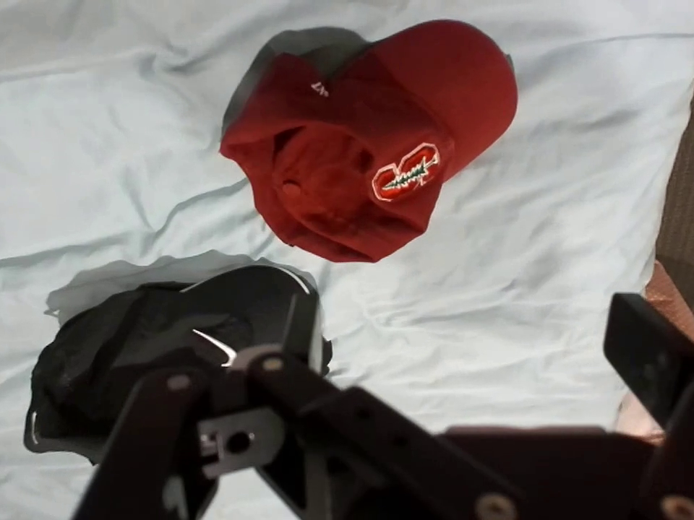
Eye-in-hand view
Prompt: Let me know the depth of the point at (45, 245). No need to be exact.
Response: 54 centimeters

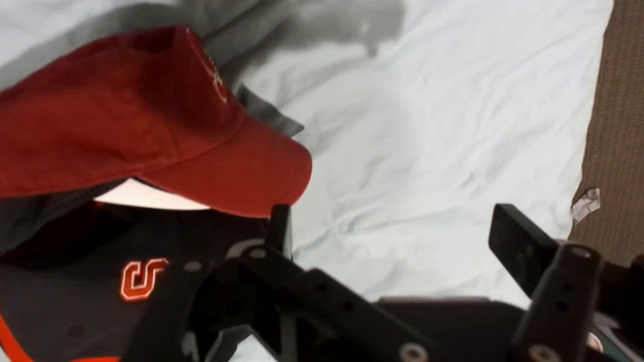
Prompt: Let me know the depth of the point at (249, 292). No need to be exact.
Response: 11 centimeters

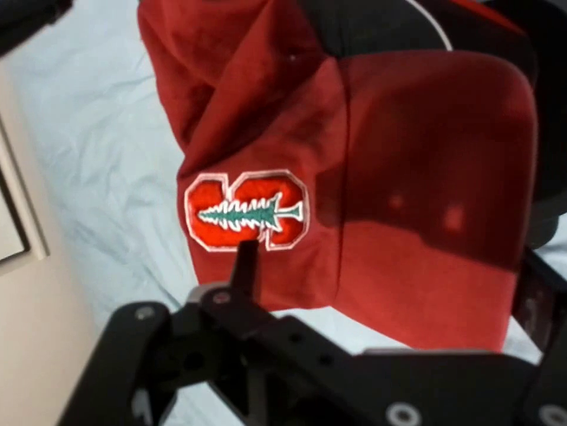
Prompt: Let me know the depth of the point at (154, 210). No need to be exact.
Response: 73 centimeters

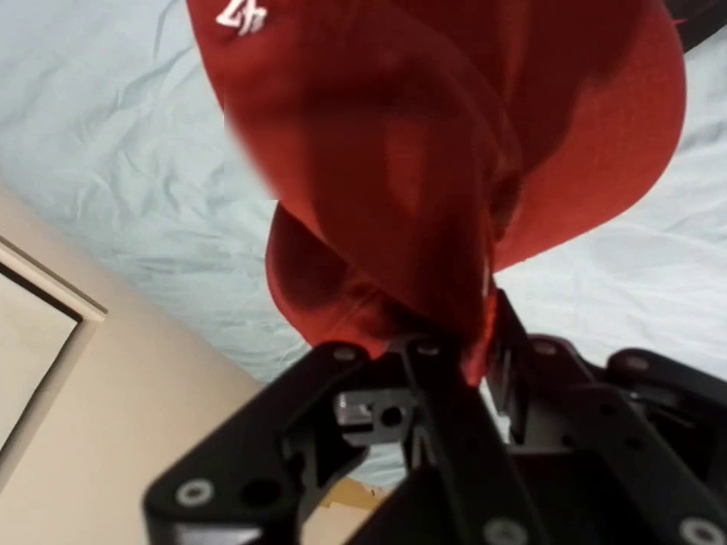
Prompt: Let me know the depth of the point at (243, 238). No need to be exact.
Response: 88 centimeters

